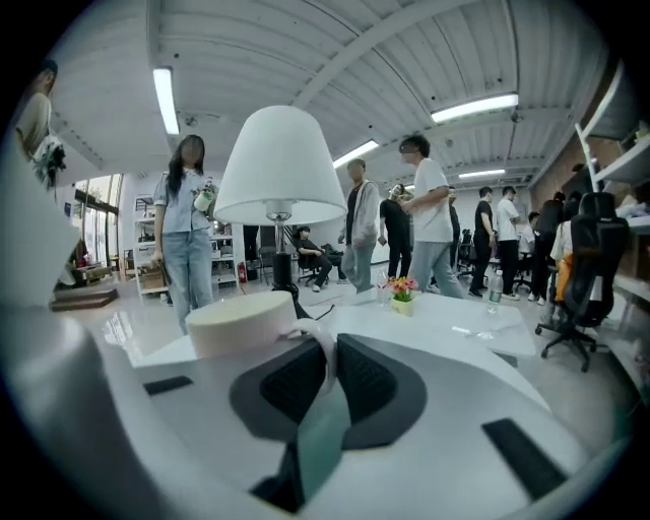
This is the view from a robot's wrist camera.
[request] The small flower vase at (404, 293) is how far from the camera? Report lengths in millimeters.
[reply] Roughly 758 millimeters from the viewpoint.
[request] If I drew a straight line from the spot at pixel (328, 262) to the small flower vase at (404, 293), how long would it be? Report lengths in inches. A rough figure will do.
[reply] Around 81 inches.
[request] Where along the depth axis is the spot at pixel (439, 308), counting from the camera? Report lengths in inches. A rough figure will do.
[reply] Somewhere near 31 inches.
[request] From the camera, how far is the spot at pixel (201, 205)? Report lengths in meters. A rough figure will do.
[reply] Approximately 0.75 meters.
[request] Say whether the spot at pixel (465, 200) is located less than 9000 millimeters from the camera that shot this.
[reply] yes
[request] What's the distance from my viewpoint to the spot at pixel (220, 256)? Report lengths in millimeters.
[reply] I'd say 2789 millimeters.
